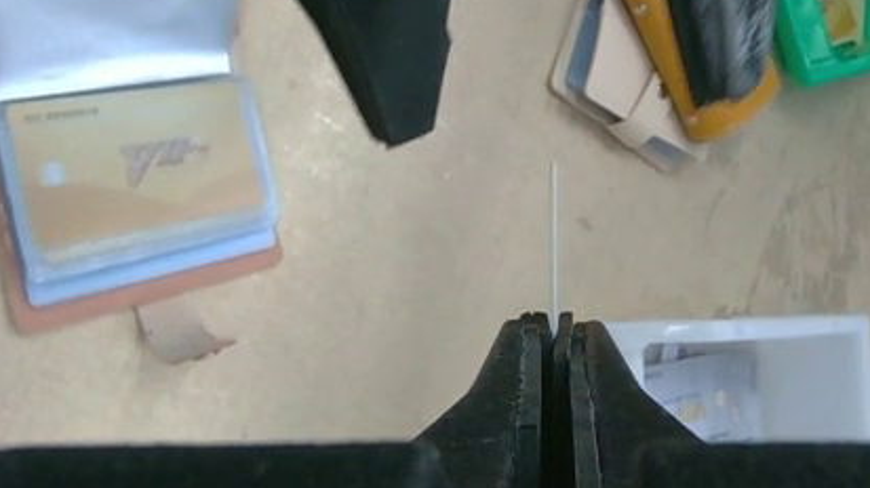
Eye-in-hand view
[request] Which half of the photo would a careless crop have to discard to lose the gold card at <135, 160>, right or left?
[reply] left
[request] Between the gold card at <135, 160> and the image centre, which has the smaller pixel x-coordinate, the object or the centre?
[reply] the object
